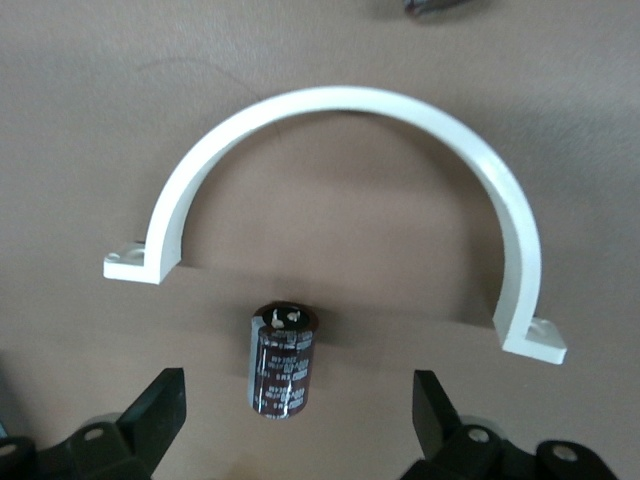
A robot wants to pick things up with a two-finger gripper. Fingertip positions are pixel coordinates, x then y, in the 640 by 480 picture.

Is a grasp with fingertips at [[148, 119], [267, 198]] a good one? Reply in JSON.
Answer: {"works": true}

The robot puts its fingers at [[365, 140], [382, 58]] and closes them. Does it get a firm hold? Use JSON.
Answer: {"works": true}

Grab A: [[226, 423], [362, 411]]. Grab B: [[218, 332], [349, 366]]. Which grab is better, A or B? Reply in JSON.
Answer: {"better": "B", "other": "misses"}

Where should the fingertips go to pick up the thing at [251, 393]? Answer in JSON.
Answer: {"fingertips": [[234, 341], [336, 357]]}

